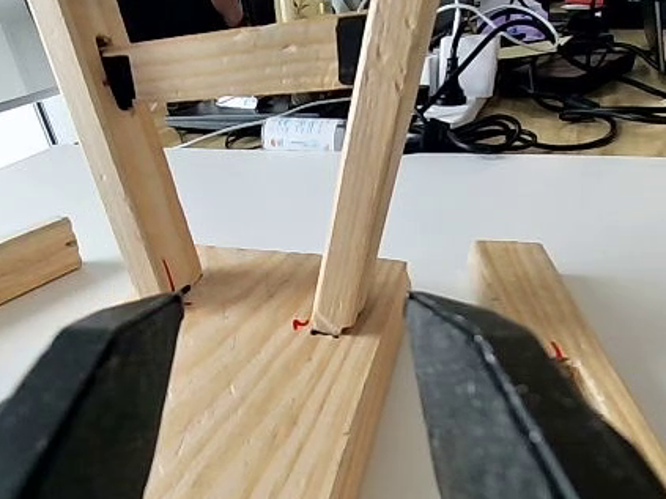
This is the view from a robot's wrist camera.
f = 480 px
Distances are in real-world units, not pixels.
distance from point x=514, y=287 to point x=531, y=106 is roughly 17.2 inches
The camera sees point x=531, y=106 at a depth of 23.5 inches.
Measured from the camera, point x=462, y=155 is 17.7 inches away.
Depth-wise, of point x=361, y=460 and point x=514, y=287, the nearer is point x=361, y=460.
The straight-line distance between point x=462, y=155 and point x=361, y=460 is 13.4 inches.
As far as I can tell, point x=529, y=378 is 2.6 inches from the camera.
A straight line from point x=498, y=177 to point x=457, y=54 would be 7.9 inches long.
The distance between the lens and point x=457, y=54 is 21.0 inches.
